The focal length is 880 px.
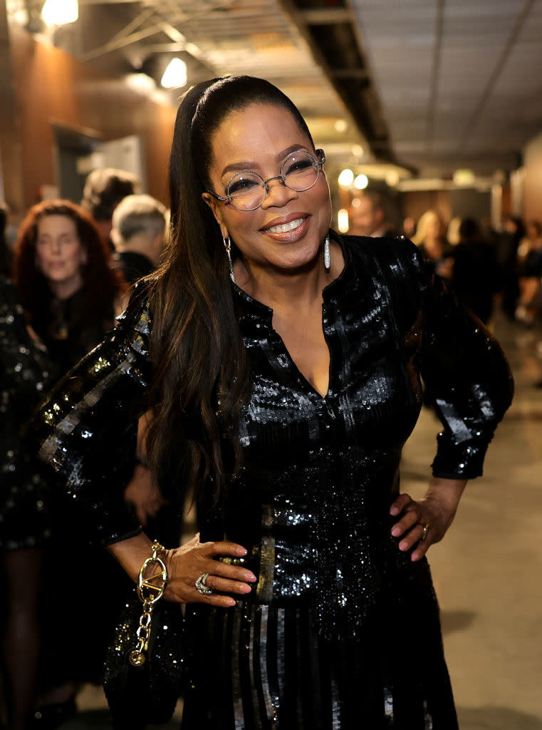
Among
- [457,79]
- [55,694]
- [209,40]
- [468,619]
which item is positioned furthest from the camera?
[457,79]

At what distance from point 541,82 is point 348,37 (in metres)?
3.10

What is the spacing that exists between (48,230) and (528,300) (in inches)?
376

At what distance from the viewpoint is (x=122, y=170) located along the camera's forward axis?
8.12 meters

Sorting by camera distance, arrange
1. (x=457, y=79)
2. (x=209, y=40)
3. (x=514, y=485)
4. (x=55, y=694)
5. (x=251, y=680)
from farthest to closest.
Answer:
(x=457, y=79) → (x=209, y=40) → (x=514, y=485) → (x=55, y=694) → (x=251, y=680)

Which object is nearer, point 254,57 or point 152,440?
point 152,440

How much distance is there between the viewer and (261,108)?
1.34m

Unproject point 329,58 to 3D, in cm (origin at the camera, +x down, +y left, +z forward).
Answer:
(-348, -66, 995)

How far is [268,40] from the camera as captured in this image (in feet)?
28.5

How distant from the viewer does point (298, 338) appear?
143 centimetres

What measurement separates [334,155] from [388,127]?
3.18m

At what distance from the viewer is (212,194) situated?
1.38m

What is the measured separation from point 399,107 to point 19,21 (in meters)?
7.67

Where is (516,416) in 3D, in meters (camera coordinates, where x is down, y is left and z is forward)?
(0.45, -2.12, 7.59)

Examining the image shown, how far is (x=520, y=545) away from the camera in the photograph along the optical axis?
4582 millimetres

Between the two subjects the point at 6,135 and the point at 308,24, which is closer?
the point at 6,135

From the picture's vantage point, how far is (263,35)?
848cm

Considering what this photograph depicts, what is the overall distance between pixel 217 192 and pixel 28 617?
1.83 metres

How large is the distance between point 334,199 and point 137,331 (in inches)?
535

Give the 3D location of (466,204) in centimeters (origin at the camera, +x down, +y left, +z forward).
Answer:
(-580, -710, 3177)

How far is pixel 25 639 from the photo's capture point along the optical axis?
8.93 feet

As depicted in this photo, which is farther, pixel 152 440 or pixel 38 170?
pixel 38 170

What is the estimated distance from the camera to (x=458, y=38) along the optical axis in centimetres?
810
